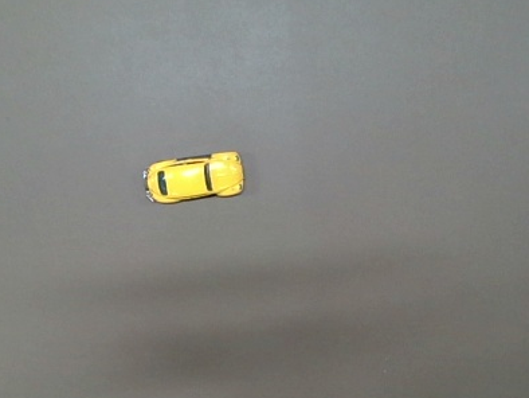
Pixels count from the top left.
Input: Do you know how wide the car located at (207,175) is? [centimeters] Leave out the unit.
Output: 4.5
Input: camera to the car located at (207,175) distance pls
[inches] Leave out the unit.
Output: 21.8
